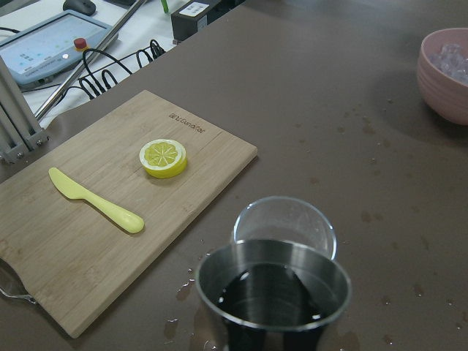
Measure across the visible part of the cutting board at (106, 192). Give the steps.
Physical size ~ 32.4 cm
Endpoints: (20, 279), (187, 111)
Size in pixels = sqrt((187 - 20)**2 + (279 - 111)**2) = 237 px
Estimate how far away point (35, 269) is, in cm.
37.7
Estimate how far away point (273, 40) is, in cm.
73.7
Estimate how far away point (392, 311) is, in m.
0.367
